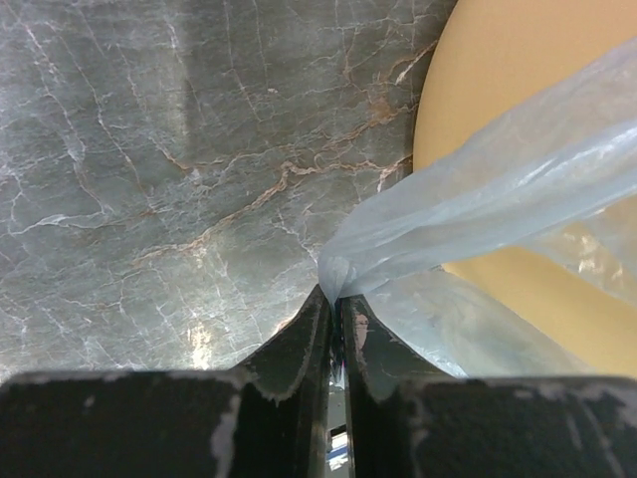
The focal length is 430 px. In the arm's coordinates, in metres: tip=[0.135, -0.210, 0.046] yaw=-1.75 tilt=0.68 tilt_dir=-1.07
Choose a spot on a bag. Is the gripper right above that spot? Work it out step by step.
Bag: at (602, 179)
Going straight down, the gripper lands at: (286, 249)
Gap right in the picture ≈ 0.064 m
Gap up in the picture ≈ 0.043 m
Picture right, in the arm's axes = (cos(yaw), sin(yaw)) = (cos(-1.75), sin(-1.75)) = (-0.178, -0.984)
Picture up, in the arm's axes = (-sin(yaw), cos(yaw)) = (0.984, -0.178)
Move = gap right × picture right + gap up × picture up = 0.064 × (-0.178, -0.984) + 0.043 × (0.984, -0.178) = (0.031, -0.071) m
Goal = tip + move = (0.135, -0.210) + (0.031, -0.071) = (0.166, -0.281) m
Distance to move = √(0.031² + (-0.071)²) = 0.077 m
Lined up (within 0.02 m)? 0.077 ≥ 0.02, so no
